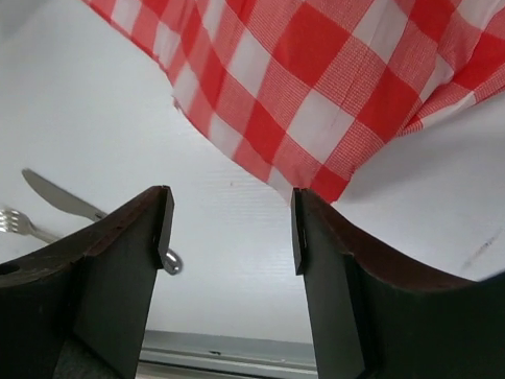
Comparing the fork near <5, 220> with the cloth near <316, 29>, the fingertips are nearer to the cloth.
